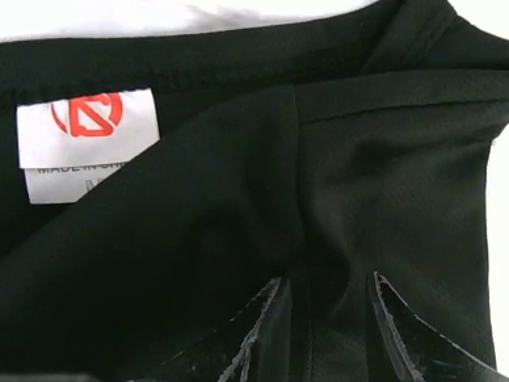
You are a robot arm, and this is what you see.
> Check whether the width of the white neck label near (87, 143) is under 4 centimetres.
yep
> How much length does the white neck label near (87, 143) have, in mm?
About 33 millimetres, I think.
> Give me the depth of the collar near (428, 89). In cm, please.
Approximately 15.2 centimetres.
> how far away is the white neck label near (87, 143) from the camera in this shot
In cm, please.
The camera is 12.6 centimetres from the white neck label near (87, 143).
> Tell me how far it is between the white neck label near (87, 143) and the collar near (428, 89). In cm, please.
9.5 centimetres
